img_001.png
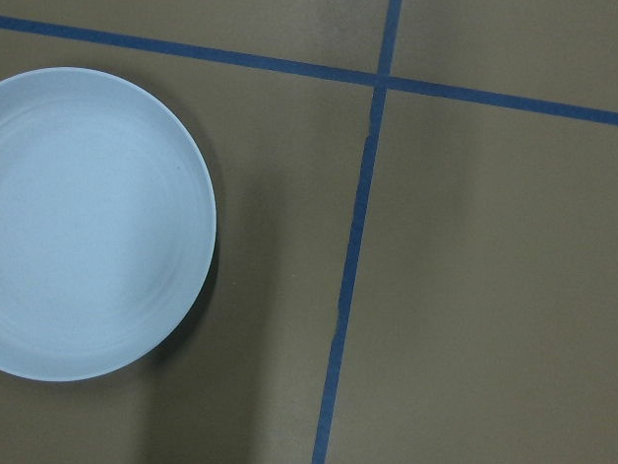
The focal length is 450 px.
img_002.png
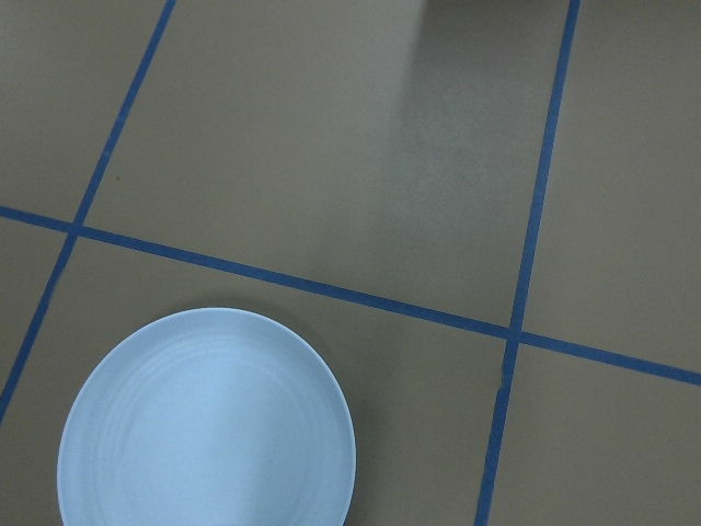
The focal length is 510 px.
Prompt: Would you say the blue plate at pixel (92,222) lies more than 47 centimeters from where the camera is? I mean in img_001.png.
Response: No

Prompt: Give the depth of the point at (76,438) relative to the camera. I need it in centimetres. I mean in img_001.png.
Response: 35.4

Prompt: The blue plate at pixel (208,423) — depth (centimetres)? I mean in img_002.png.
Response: 41.4

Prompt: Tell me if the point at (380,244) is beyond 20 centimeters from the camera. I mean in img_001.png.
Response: Yes

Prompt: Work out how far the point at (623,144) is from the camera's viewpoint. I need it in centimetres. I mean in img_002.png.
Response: 47.0

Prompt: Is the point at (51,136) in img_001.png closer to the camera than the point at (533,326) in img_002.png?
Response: Yes

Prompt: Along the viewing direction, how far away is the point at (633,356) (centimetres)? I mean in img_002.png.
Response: 42.1

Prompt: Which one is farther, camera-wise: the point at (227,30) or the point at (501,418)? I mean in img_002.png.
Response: point at (227,30)

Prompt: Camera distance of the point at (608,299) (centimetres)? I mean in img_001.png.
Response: 35.4

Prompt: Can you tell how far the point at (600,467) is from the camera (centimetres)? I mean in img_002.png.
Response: 40.1

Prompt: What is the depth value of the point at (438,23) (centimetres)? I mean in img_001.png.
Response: 36.1

